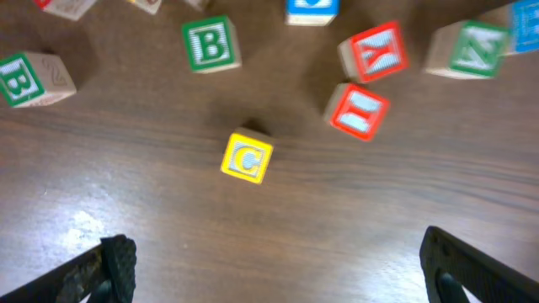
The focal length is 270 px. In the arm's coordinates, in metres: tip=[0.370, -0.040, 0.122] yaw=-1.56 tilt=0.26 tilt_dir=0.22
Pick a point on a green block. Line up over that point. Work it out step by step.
Green block: at (210, 39)
Going straight down, the gripper lands at: (277, 160)
Gap right in the image: about -0.043 m
Gap up in the image: about 0.087 m
Image right, in the arm's axes = (cos(yaw), sin(yaw)) = (cos(-1.56), sin(-1.56)) = (0.011, -1.000)
Image up, in the arm's axes = (-sin(yaw), cos(yaw)) = (1.000, 0.011)
Move = gap right * image right + gap up * image up = -0.043 * (0.011, -1.000) + 0.087 * (1.000, 0.011) = (0.087, 0.044) m
Goal = tip + move = (0.370, -0.040) + (0.087, 0.044) = (0.457, 0.004) m
Distance to move = sqrt(0.087^2 + 0.044^2) = 0.097 m
Lined up already (within 0.02 m)? 0.097 >= 0.02, so no
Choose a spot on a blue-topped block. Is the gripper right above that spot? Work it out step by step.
Blue-topped block: at (306, 13)
Going straight down, the gripper lands at: (277, 160)
Gap right in the image: about 0.017 m
Gap up in the image: about 0.102 m
Image right, in the arm's axes = (cos(yaw), sin(yaw)) = (cos(-1.56), sin(-1.56)) = (0.011, -1.000)
Image up, in the arm's axes = (-sin(yaw), cos(yaw)) = (1.000, 0.011)
Move = gap right * image right + gap up * image up = 0.017 * (0.011, -1.000) + 0.102 * (1.000, 0.011) = (0.102, -0.016) m
Goal = tip + move = (0.370, -0.040) + (0.102, -0.016) = (0.472, -0.056) m
Distance to move = sqrt(0.102^2 + (-0.016)^2) = 0.103 m
Lined up (within 0.02 m)? 0.103 >= 0.02, so no
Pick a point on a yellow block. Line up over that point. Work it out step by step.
Yellow block: at (248, 154)
Going straight down, the gripper lands at: (277, 160)
Gap right in the image: about -0.020 m
Gap up in the image: about 0.011 m
Image right, in the arm's axes = (cos(yaw), sin(yaw)) = (cos(-1.56), sin(-1.56)) = (0.011, -1.000)
Image up, in the arm's axes = (-sin(yaw), cos(yaw)) = (1.000, 0.011)
Move = gap right * image right + gap up * image up = -0.020 * (0.011, -1.000) + 0.011 * (1.000, 0.011) = (0.011, 0.020) m
Goal = tip + move = (0.370, -0.040) + (0.011, 0.020) = (0.381, -0.020) m
Distance to move = sqrt(0.011^2 + 0.020^2) = 0.023 m
Lined up already (within 0.02 m)? 0.023 >= 0.02, so no
